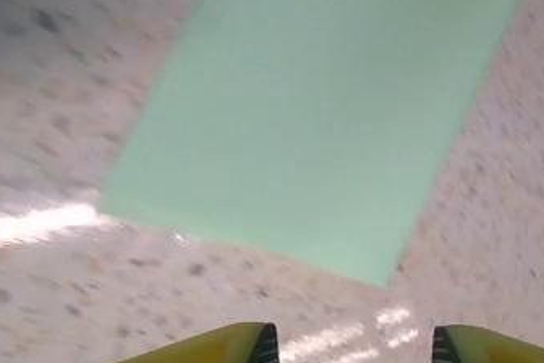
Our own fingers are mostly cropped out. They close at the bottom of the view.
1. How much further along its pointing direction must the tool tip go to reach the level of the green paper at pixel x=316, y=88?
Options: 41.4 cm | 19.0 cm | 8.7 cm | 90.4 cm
8.7 cm
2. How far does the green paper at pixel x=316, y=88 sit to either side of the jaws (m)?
left 0.011 m
